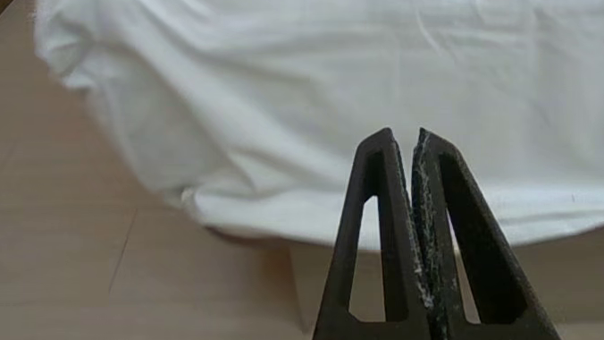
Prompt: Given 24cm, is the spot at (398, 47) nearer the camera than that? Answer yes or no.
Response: No.

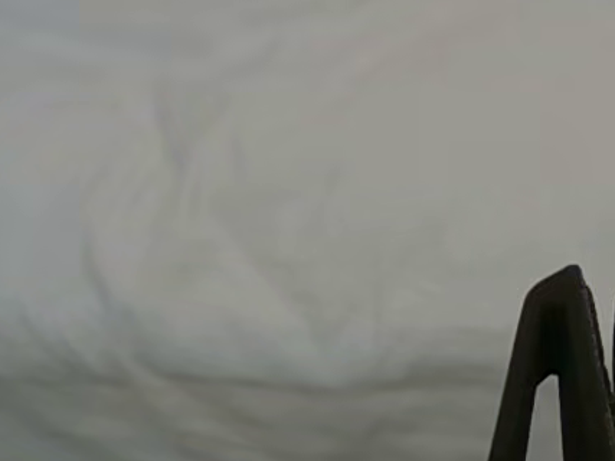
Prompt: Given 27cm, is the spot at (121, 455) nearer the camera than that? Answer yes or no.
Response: No.

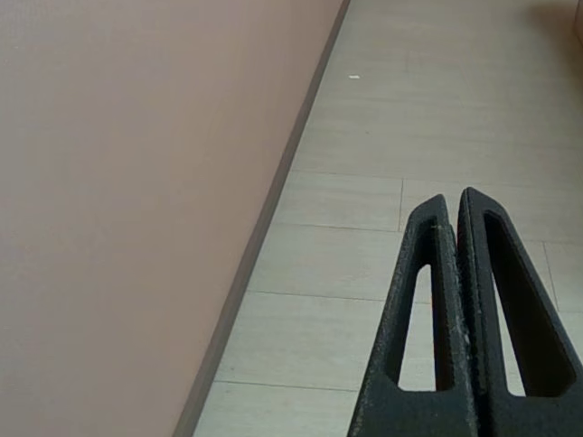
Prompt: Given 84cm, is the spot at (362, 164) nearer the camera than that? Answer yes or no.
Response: No.

